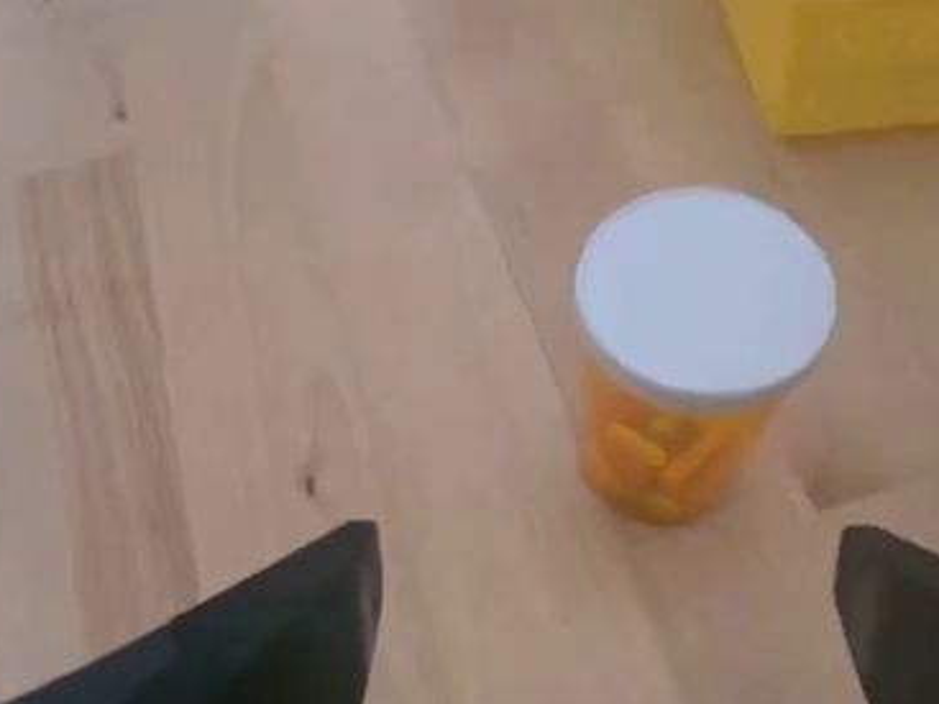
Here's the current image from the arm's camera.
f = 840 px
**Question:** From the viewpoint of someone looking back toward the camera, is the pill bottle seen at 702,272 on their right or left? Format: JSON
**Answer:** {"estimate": "left"}

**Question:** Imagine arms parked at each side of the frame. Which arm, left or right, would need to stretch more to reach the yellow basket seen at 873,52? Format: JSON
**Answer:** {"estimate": "left"}

